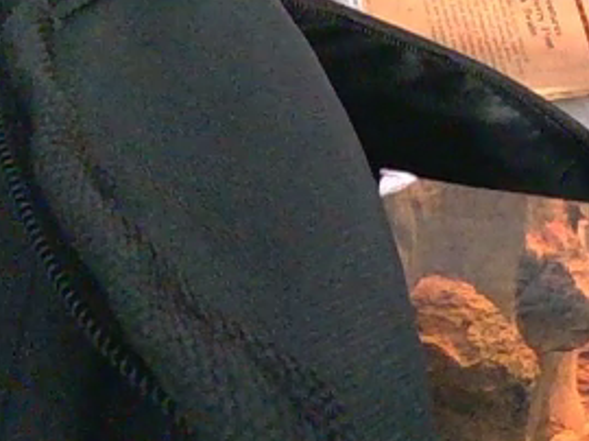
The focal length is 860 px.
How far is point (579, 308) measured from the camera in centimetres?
20.4

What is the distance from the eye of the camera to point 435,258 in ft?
0.705

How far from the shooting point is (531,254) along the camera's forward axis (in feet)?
0.695

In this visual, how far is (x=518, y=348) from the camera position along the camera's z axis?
0.670 feet

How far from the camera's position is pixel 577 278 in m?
0.207

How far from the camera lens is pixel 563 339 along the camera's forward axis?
0.665 ft

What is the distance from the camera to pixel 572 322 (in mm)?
203
